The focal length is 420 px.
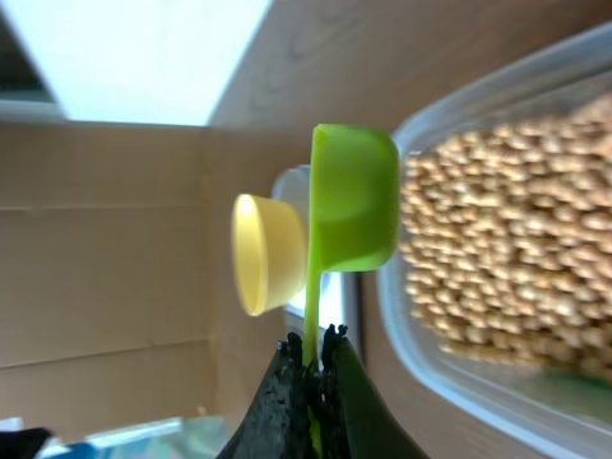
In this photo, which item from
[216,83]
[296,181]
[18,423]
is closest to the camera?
[296,181]

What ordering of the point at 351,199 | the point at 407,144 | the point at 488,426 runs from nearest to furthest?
the point at 351,199, the point at 407,144, the point at 488,426

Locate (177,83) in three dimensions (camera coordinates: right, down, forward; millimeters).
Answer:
(-264, -301, 847)

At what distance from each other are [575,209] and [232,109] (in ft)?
2.482

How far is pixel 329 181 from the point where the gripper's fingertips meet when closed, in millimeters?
49

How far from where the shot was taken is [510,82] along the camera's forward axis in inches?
5.44

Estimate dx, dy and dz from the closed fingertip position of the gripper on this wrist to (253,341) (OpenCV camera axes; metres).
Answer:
(-0.093, 0.163, 0.638)

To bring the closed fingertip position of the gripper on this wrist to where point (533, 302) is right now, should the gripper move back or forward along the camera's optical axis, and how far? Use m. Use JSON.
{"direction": "forward", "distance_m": 0.056}

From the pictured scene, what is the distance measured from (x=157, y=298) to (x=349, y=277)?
34.04 inches

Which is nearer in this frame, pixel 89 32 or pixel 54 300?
pixel 89 32

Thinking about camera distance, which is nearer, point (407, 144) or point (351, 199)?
point (351, 199)

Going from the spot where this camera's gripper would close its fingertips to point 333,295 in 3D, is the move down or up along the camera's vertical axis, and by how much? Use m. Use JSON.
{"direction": "down", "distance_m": 0.024}

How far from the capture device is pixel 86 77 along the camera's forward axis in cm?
79.6

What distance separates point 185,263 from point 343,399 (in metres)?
1.112

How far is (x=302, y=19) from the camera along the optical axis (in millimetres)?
474

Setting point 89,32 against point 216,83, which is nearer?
point 89,32

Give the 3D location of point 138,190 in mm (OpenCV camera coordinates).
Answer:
(-440, -102, 1082)

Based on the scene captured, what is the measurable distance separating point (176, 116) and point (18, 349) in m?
0.688

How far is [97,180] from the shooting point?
1048 mm

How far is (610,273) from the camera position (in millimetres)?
132

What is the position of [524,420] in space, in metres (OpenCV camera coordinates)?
(0.070, 0.061, 0.132)

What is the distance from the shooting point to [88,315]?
40.95 inches

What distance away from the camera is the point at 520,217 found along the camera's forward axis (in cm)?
15.3

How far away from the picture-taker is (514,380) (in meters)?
0.148

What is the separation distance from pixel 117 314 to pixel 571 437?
3.647 ft

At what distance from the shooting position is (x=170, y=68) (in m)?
0.778

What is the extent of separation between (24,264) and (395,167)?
1.138 m
